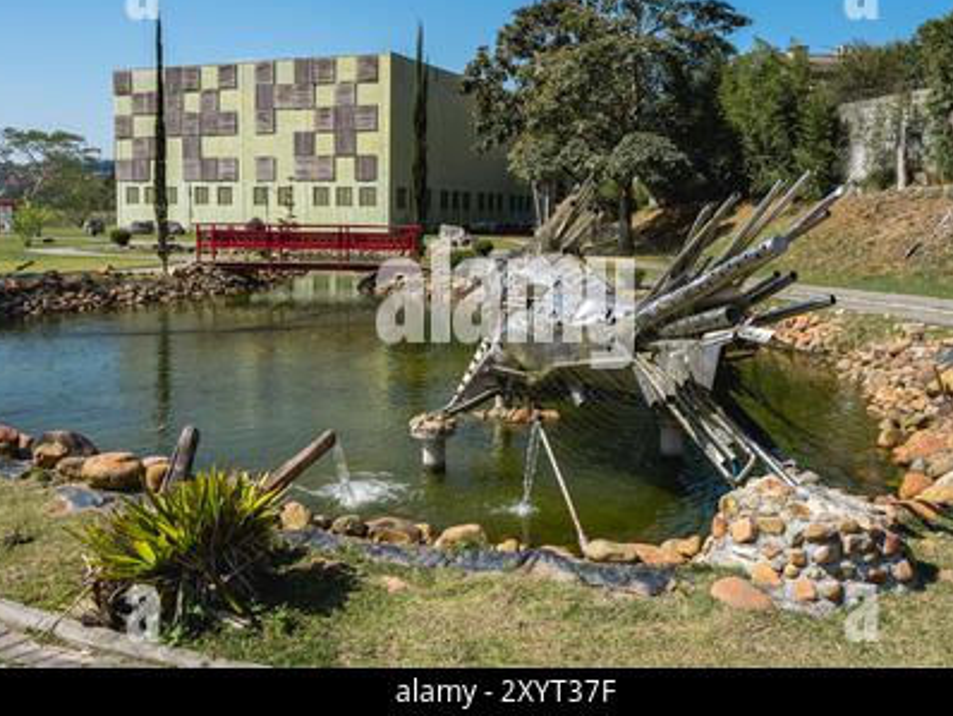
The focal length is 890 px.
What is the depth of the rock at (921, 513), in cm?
925.0
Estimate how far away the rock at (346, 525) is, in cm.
893.8
